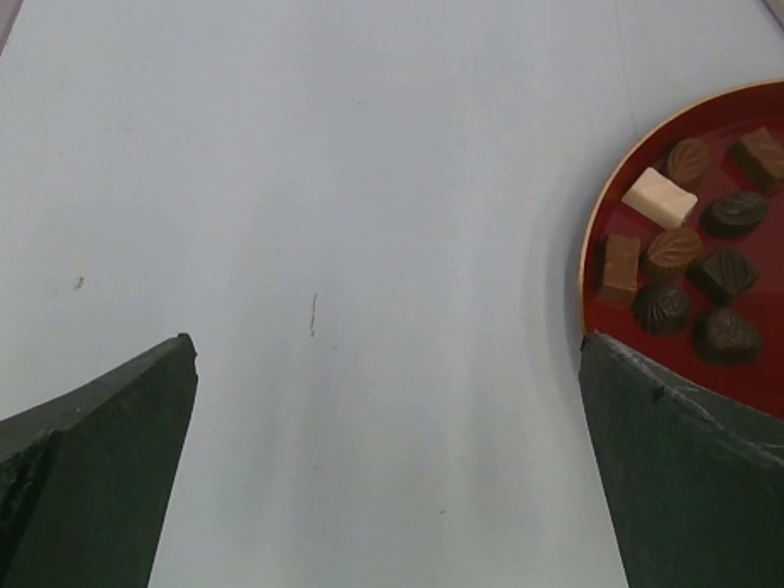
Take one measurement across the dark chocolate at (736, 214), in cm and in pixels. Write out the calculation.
True size: about 3.7 cm
Endpoints: (704, 225), (768, 204)
Apparent size = sqrt((768 - 704)^2 + (225 - 204)^2) = 67 px
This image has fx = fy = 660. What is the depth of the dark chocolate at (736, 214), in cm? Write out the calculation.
Depth = focal length * true size / apparent size = 660 * 3.7 / 67 = 36.4 cm
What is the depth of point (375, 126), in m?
0.418
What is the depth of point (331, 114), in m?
0.423
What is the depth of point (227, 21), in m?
0.461
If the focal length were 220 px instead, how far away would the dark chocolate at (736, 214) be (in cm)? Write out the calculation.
Depth = focal length * true size / apparent size = 220 * 3.7 / 67 = 12.1 cm
